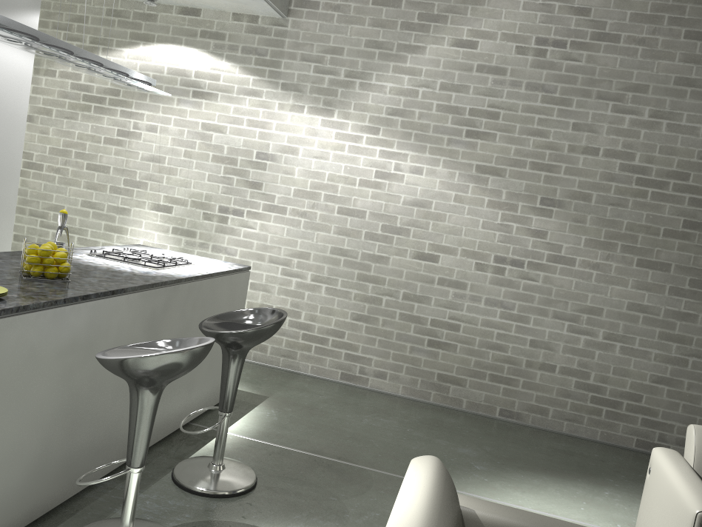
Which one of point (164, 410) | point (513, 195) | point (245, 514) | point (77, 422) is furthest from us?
point (513, 195)

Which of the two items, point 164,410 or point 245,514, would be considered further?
point 164,410

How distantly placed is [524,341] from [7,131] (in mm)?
4245

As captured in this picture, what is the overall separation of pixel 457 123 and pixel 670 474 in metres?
3.11

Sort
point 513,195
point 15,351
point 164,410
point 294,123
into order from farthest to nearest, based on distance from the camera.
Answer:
point 294,123
point 513,195
point 164,410
point 15,351

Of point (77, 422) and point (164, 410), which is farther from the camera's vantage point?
point (164, 410)

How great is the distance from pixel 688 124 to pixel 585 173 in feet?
2.68

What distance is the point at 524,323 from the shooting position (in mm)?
5299

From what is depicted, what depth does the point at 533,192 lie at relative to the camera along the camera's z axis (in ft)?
17.1

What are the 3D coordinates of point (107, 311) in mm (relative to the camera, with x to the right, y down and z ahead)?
(-1118, 219, 3024)

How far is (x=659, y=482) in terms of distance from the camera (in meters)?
3.30

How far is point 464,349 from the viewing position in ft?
17.8

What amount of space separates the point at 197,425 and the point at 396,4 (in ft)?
11.9

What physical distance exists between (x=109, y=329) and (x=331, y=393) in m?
2.57

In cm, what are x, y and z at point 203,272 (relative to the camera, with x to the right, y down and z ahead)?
(-91, 5, 406)

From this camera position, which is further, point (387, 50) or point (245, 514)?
point (387, 50)

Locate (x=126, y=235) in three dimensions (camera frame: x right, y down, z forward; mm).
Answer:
(-2065, -262, 6038)

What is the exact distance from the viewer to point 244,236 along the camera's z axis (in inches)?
228

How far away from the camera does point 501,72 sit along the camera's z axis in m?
5.22

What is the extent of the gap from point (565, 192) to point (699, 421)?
2.05m

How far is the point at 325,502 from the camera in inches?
135

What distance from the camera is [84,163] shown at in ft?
20.0

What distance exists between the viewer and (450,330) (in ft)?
17.8
